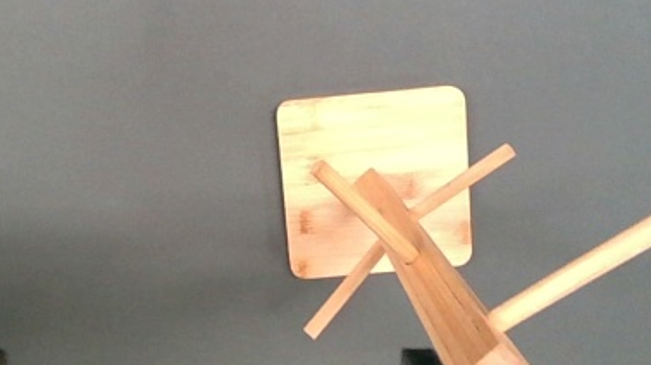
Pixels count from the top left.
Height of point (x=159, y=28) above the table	0 centimetres
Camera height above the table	59 centimetres
